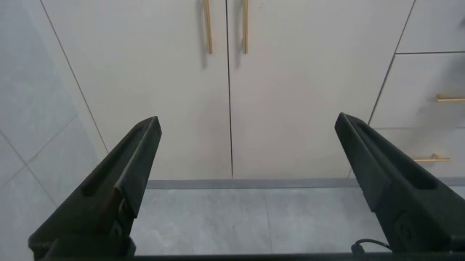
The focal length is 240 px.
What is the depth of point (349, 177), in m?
0.855
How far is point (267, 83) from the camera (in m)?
0.621
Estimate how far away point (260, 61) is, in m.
0.584
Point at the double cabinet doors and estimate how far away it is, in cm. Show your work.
Pixel: (291, 86)
Edges: (81, 89), (379, 89)
Size in pixels = 379 - 81 = 298 px
Real size ≈ 79.9 cm
Depth = focal length × real size / size in pixels = 240 × 79.9 / 298 = 64.3 cm
